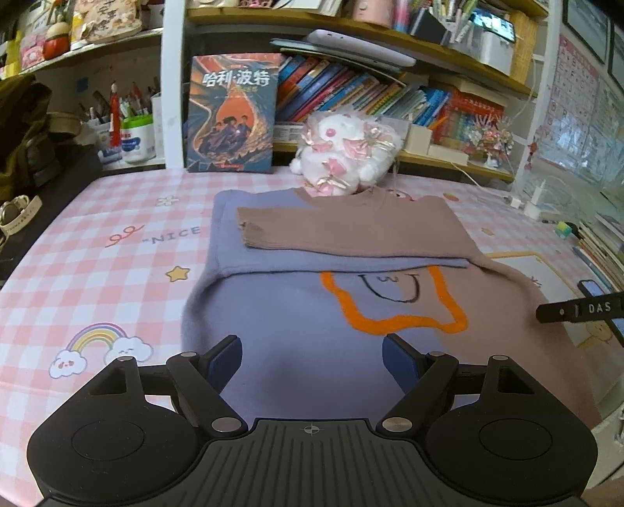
Query: quick q: the spot at pixel (175, 156) farther from cam than the spot at pixel (249, 60)? Format: JSON
Result: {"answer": true}
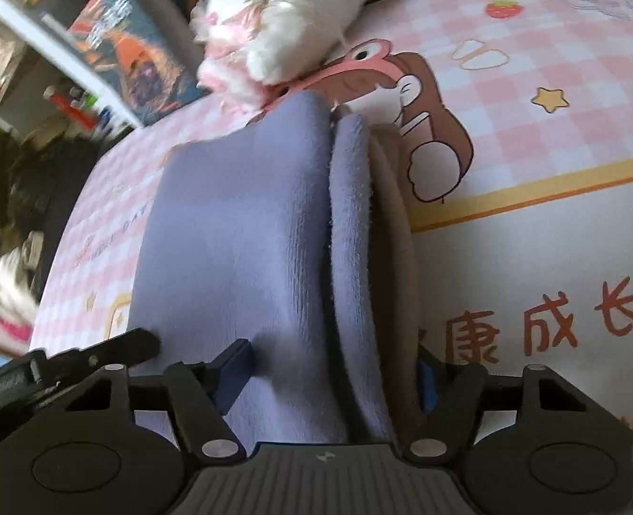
Query: quick q: the spot at pixel (56, 386) farther from cam than the spot at pixel (114, 241)? Format: JSON
Result: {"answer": false}
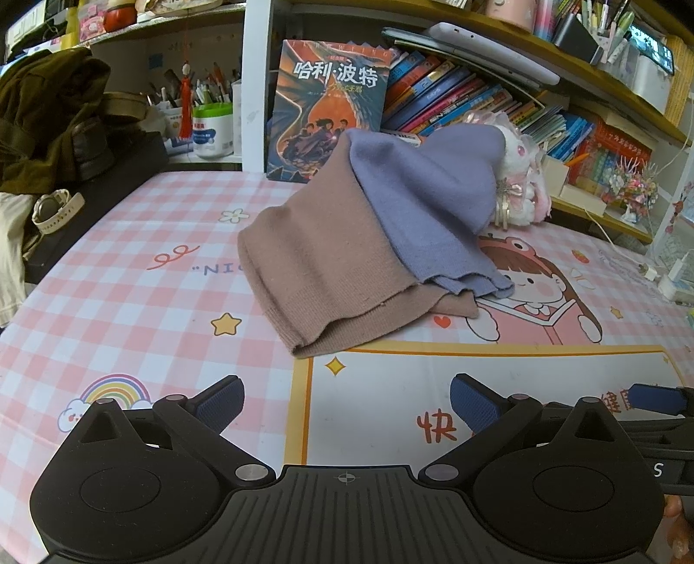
Query: quick q: the spot at pixel (168, 354) farther from cam than the spot at pixel (508, 204)? Format: JSON
Result: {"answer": false}
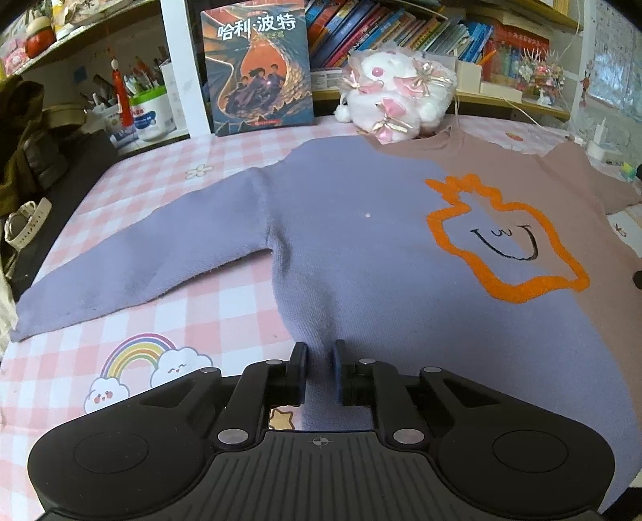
Query: quick q: the spot at pixel (257, 168) farther from cam than the spot at pixel (108, 353)? Format: JSON
Result: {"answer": true}
